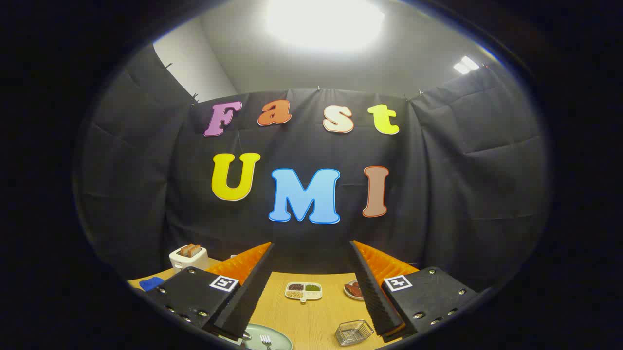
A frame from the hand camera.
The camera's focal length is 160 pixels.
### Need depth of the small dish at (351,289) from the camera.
~498 mm.

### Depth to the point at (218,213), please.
~719 mm.

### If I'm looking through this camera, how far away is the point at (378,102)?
~770 mm.

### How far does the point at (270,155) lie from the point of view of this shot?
~751 mm.

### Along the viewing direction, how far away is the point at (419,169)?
~691 mm.

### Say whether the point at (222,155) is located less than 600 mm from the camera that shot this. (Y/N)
N.

